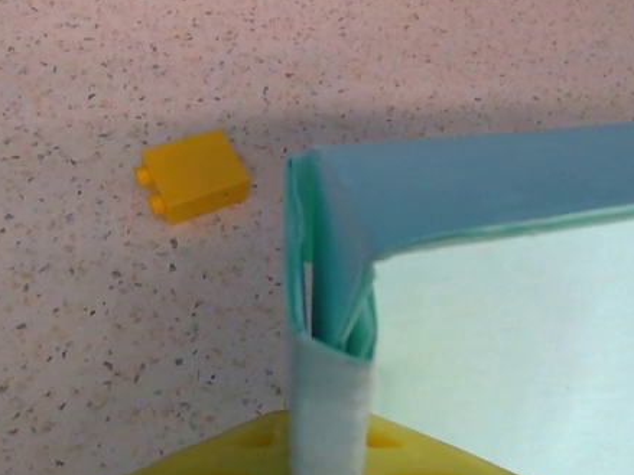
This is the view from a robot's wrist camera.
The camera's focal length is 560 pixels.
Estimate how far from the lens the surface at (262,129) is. 28.2cm
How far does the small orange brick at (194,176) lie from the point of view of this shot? 24.1cm
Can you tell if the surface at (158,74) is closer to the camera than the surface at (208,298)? no
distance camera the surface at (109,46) 29.1cm
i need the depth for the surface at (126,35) 29.7cm
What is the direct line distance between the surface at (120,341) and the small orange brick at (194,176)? 7.4cm
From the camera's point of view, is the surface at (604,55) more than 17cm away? yes
